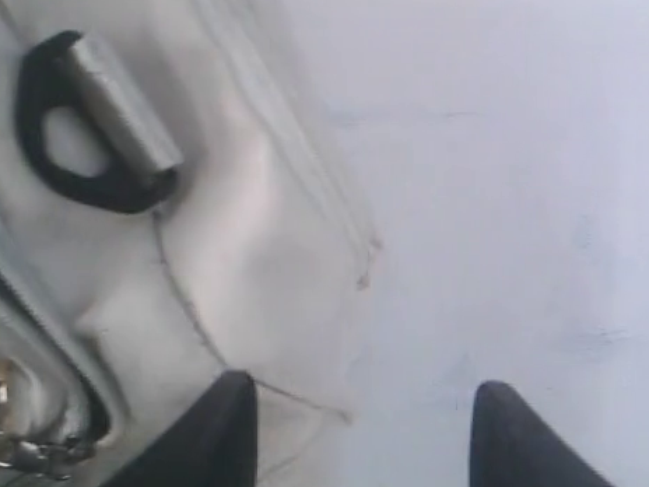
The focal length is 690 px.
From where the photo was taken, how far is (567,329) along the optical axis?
0.309 metres

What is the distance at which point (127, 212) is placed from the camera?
0.183m

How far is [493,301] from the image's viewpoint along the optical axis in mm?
317

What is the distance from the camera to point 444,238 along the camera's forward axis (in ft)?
1.076

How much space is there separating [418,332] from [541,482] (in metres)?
0.237

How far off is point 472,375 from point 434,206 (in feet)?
0.271

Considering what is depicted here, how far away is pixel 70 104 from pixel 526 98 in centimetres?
23.1

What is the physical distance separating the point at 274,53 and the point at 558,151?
193 millimetres

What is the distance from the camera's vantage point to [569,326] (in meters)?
0.309

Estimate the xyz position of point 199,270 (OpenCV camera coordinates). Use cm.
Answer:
(-3.1, 0.7, 17.3)

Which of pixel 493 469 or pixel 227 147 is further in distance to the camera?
pixel 227 147

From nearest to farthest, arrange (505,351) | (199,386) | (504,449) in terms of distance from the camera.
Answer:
(504,449) → (199,386) → (505,351)

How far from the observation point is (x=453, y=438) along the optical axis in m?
0.305

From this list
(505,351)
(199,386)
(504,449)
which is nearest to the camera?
(504,449)

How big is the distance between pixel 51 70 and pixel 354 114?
0.629ft

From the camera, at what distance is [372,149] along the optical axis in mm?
344

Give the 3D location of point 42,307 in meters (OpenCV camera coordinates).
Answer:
(-0.069, 0.016, 0.176)

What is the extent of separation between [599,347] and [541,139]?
103 mm

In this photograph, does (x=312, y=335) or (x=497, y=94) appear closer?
(x=312, y=335)

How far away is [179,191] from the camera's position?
0.182m

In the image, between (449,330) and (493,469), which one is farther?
(449,330)

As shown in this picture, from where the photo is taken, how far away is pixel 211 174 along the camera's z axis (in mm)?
178

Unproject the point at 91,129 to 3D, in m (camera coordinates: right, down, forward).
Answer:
(-0.060, -0.029, 0.183)
